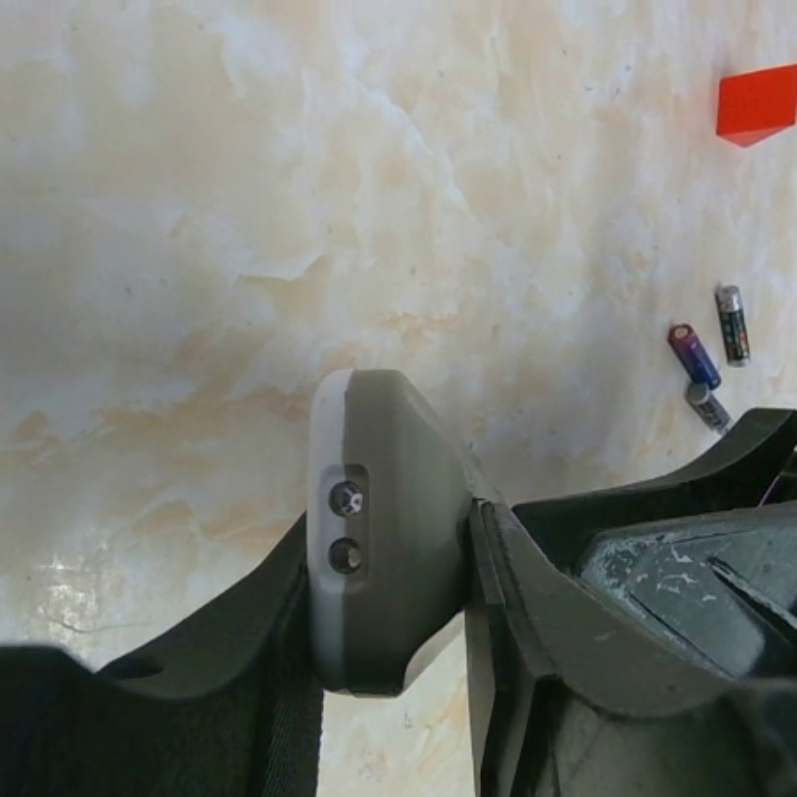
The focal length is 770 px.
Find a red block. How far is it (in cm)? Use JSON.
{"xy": [755, 96], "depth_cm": 33.5}
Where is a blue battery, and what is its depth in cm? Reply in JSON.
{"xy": [688, 345], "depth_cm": 33.8}
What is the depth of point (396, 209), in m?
0.211
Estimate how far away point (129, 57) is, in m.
0.153
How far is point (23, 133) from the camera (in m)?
0.141
